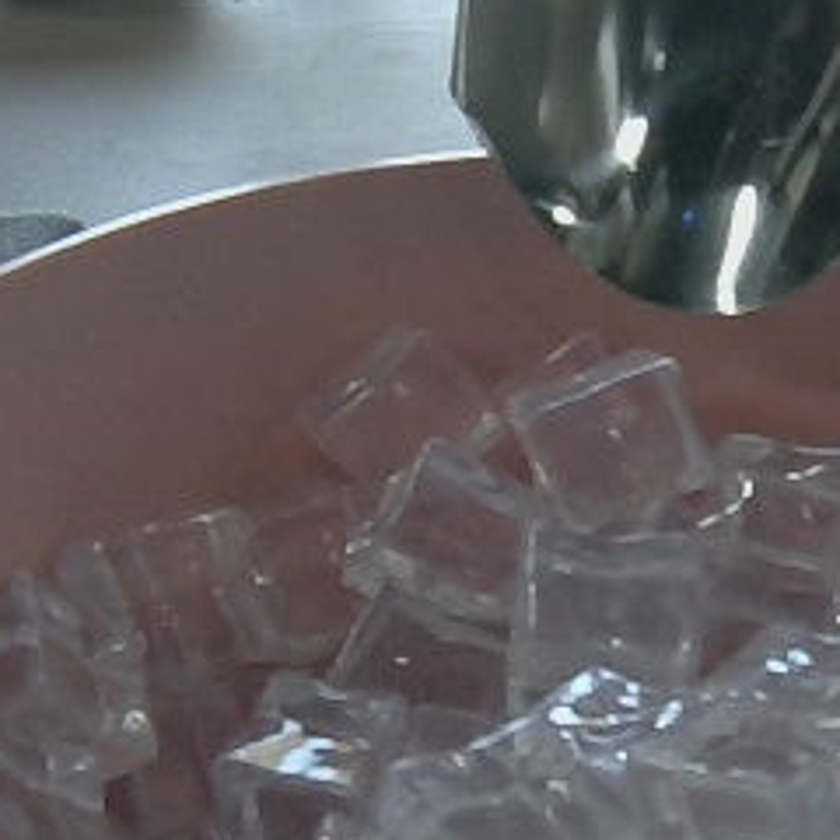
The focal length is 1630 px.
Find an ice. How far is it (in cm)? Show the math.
Location: (614, 442)
Endpoints: (536, 474), (690, 416)
Size in the image = sqrt((690 - 536)^2 + (474 - 416)^2) = 165 px
Physical size ≈ 2.6 cm
Depth = focal length * physical size / size in the image = 1630 * 2.6 / 165 = 25.7 cm
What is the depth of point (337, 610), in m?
0.243
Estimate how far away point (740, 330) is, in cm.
25.9
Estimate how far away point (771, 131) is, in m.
0.213
